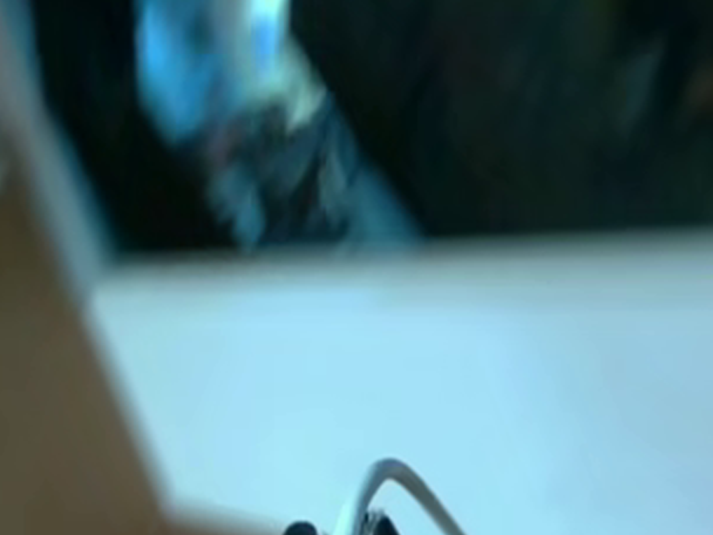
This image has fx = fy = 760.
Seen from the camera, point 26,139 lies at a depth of 101.8 centimetres.
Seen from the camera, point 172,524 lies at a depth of 110.4 centimetres.
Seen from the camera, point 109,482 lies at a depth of 105.8 centimetres.
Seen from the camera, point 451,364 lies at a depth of 72.1 centimetres.
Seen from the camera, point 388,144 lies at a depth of 79.8 centimetres.
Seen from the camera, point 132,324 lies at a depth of 99.5 centimetres.
